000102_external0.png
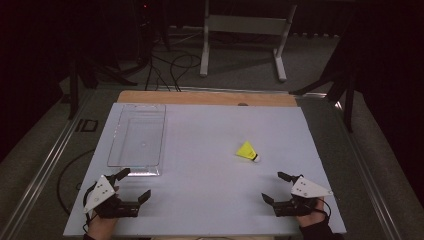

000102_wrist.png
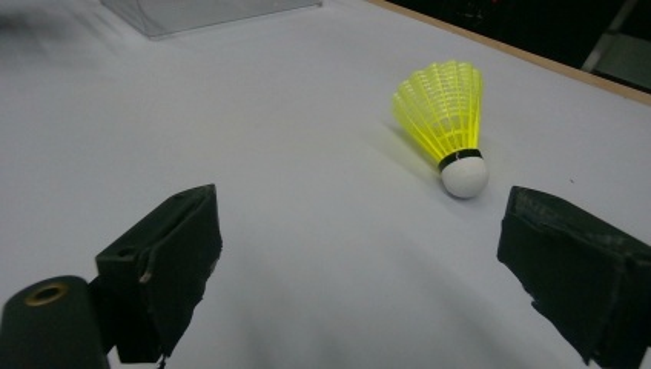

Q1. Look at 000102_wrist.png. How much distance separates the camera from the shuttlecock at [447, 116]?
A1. The depth is 8.3 in.

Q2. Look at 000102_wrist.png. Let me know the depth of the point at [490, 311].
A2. About 6.2 in from the camera.

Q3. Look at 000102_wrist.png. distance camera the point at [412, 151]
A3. That's 9.6 in.

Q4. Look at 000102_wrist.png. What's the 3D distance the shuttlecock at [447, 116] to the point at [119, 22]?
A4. roughly 15.1 in

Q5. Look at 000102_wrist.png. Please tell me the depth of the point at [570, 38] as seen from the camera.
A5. Its depth is about 51.5 in.

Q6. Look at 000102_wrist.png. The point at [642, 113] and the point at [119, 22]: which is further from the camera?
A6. It's the point at [119, 22].

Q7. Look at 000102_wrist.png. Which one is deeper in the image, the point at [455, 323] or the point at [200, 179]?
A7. The point at [200, 179], I'd say.

